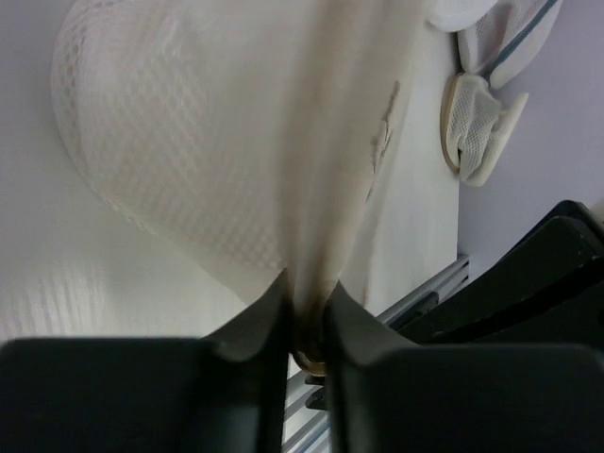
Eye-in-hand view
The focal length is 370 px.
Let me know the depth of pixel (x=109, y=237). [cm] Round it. 19
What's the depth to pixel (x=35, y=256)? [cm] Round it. 16
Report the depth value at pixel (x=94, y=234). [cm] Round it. 18
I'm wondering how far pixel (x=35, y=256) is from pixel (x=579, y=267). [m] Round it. 0.21
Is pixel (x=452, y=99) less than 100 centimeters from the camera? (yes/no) yes
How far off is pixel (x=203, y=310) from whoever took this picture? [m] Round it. 0.24
